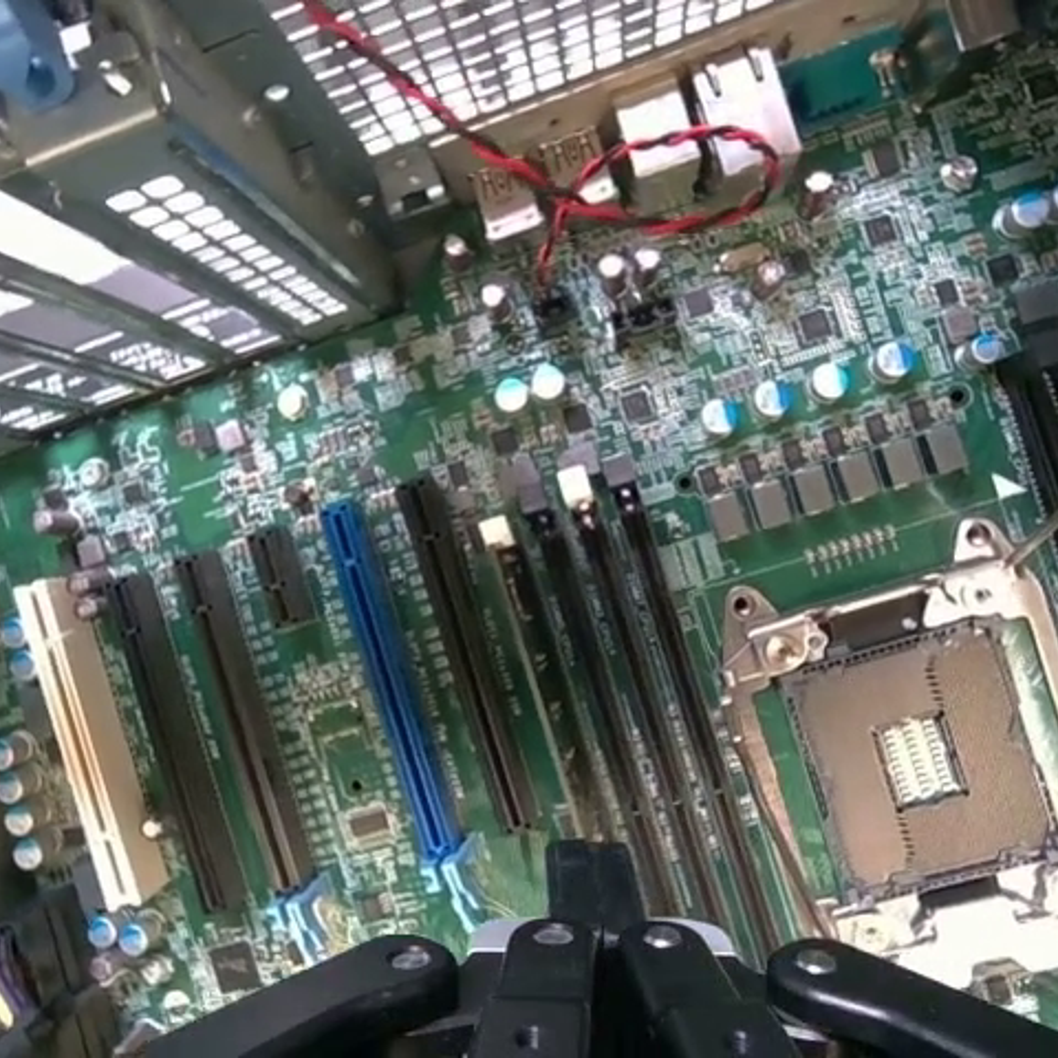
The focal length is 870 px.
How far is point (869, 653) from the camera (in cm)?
20.5
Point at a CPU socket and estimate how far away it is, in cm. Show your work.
Location: (913, 748)
Endpoints: (867, 595), (988, 967)
Size in the image = sqrt((988 - 867)^2 + (967 - 595)^2) = 391 px
Real size: about 8.8 cm
Distance = focal length * real size / size in the image = 870 * 8.8 / 391 = 19.6 cm
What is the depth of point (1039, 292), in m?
0.195
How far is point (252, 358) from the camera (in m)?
0.224
